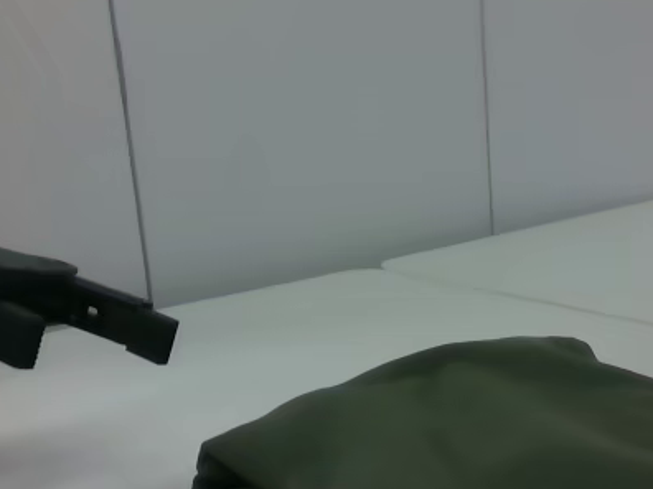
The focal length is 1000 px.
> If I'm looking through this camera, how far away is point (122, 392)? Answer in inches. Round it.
26 inches
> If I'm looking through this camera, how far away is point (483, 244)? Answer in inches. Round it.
41 inches
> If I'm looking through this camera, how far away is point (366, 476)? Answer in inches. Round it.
17 inches
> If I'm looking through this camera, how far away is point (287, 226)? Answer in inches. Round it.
39 inches
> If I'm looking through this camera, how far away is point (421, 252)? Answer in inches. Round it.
41 inches
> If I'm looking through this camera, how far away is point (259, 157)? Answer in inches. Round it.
38 inches
